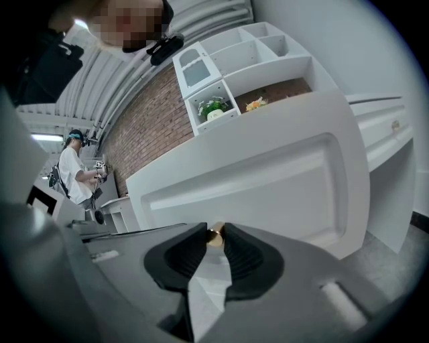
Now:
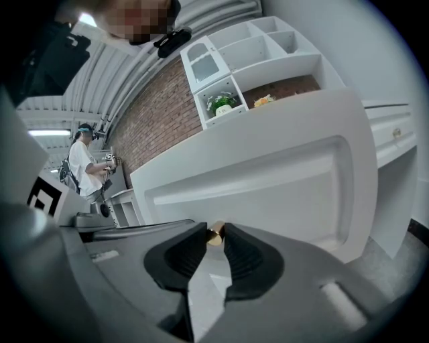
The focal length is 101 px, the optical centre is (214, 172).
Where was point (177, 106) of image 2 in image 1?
[169, 113]
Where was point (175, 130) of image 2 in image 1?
[167, 137]
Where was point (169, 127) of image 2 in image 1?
[161, 134]
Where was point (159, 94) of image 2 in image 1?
[152, 100]
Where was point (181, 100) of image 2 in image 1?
[174, 106]
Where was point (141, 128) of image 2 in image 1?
[133, 135]
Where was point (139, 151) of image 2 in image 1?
[130, 158]
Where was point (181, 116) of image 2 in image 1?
[173, 123]
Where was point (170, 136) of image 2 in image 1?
[162, 144]
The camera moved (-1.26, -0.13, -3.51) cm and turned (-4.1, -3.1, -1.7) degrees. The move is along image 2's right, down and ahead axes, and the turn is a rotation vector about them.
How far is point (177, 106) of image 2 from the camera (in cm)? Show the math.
Match in image 1: (169, 113)
Lens distortion: too large to triangulate
Depth ≈ 103.9 cm
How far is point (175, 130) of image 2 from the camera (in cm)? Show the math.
Match in image 1: (167, 137)
Lens distortion: too large to triangulate
Depth ≈ 108.9 cm
